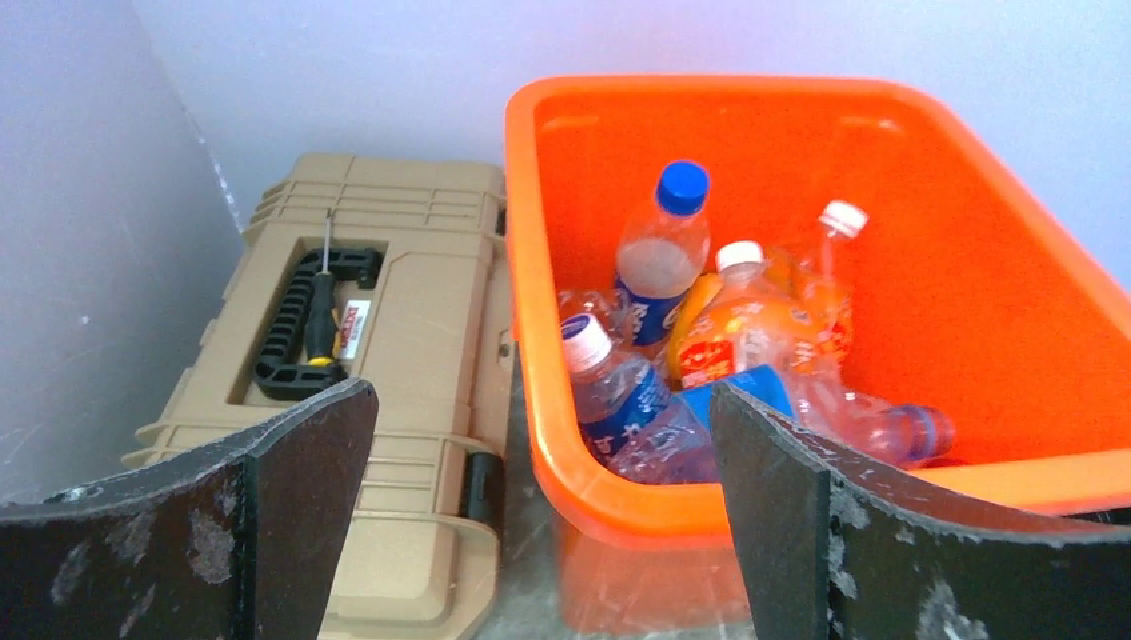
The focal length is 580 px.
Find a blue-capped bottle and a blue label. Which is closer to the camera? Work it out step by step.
Blue-capped bottle: at (666, 239), depth: about 37.3 cm
Blue label: at (606, 434), depth: about 33.0 cm
Compare the depths: 33.0 < 37.3
Closer to the camera: blue label
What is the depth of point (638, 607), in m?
0.421
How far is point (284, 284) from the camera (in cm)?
47.0
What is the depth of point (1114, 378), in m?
0.276
